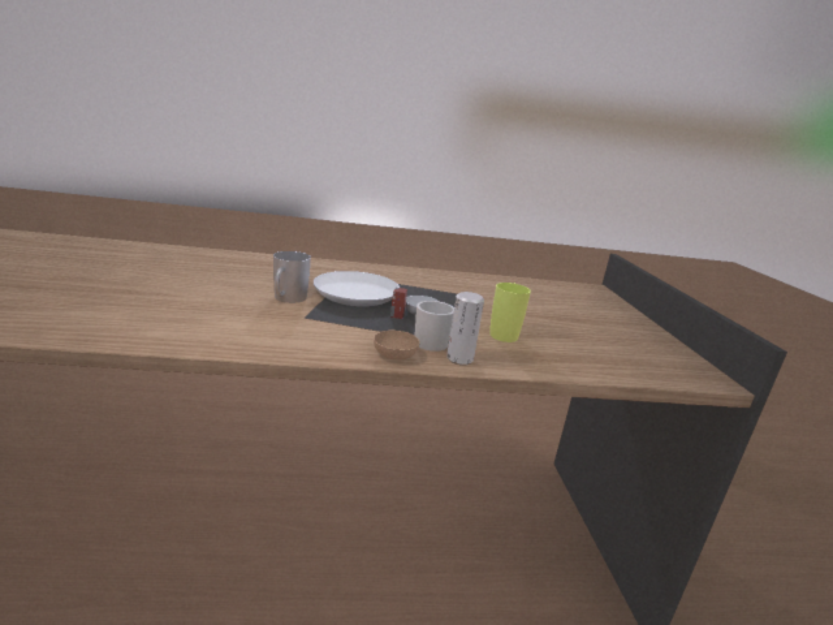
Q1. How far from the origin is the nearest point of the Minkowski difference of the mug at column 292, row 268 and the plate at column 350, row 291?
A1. 0.017 m

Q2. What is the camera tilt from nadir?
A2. 69°

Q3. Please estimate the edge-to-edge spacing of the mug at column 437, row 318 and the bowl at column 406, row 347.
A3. 0.020 m

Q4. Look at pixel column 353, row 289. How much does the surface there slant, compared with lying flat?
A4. 0°

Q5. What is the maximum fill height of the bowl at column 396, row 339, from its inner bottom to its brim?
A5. 0.031 m

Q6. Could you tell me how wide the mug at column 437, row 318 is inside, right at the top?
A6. 0.068 m

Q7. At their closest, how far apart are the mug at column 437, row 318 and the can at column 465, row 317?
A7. 0.017 m

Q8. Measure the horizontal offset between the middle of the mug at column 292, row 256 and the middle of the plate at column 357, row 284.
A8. 0.163 m

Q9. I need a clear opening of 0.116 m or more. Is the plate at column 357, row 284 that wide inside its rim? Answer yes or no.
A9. yes

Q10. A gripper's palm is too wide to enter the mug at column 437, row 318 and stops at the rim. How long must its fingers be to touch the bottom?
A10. 0.075 m

